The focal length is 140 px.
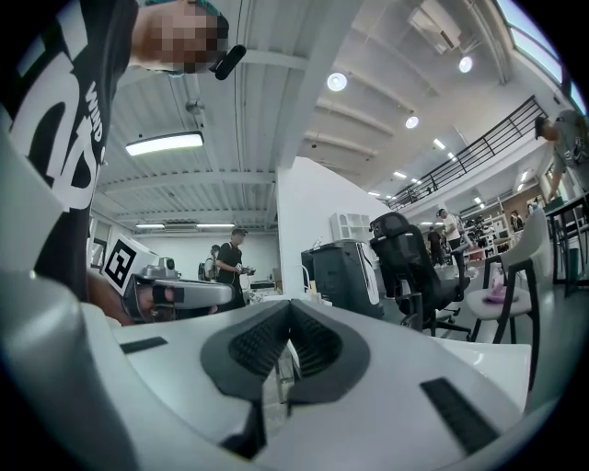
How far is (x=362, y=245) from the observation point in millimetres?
1576

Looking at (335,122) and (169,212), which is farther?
(335,122)

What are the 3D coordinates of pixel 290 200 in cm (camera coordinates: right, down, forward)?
(-5.0, -47.7, 201.8)

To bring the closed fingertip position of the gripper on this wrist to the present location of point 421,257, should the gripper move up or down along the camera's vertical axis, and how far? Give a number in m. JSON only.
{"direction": "down", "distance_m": 0.103}

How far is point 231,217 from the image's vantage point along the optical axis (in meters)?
3.983

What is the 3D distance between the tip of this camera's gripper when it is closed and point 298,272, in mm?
1692

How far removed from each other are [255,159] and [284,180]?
68.0 centimetres

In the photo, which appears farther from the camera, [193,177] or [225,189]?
[225,189]

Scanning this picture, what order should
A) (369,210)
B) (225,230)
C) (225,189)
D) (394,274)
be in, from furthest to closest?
(225,230)
(369,210)
(225,189)
(394,274)

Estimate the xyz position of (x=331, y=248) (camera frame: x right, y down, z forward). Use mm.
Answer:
(425, 184, 1520)

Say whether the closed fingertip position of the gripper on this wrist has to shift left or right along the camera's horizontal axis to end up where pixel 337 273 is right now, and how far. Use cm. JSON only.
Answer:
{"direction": "right", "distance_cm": 47.1}

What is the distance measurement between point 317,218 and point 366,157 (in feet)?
19.531

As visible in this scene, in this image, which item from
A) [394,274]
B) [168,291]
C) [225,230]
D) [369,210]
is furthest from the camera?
[225,230]

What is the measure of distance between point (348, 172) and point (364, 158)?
1152 millimetres

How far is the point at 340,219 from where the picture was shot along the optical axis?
2.876 meters

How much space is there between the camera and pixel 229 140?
1.704 m

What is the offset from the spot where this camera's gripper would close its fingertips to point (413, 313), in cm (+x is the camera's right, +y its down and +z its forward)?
(36.9, 19.2, 20.1)

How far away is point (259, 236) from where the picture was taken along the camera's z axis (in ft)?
14.844

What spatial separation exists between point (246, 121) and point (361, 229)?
293.2cm

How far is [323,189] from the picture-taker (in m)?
3.252

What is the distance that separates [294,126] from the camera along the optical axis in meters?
1.404

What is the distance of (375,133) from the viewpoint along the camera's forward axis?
4.950m

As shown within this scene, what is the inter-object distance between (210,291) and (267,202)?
3.712m

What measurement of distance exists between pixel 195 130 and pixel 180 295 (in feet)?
7.464

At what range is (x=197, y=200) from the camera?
3.108m

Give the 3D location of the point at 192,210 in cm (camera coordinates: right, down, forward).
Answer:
(-297.2, -65.5, 355.7)

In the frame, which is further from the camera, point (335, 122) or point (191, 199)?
point (335, 122)
